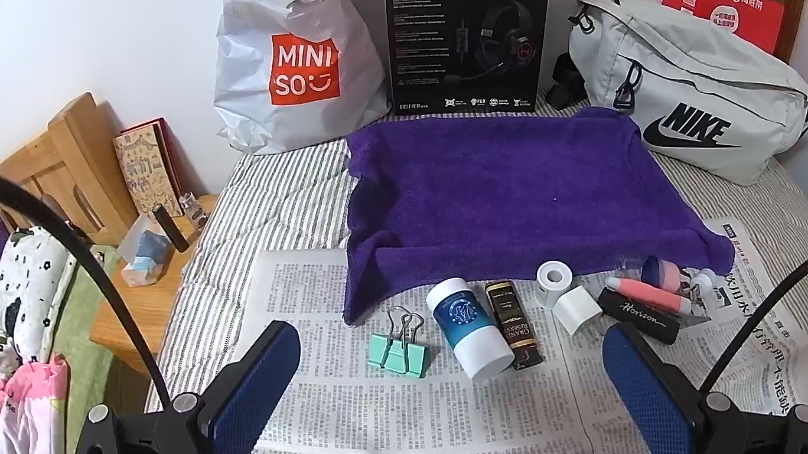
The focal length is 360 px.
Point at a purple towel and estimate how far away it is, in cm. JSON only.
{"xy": [512, 189], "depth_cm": 39.0}
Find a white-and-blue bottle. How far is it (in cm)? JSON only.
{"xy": [469, 327], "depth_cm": 24.5}
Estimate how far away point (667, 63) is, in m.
0.386
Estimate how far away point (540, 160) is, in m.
0.426
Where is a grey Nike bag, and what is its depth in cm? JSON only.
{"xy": [695, 94], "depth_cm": 37.4}
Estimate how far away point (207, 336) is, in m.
0.262
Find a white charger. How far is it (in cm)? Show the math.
Location: (577, 308)
Opposite edges: (559, 321), (592, 296)
Apparent size = sqrt((592 - 559)^2 + (321 - 296)^2) = 41 px
Real size: about 3.2 cm
Depth = focal length * real size / apparent size = 360 * 3.2 / 41 = 28.1 cm
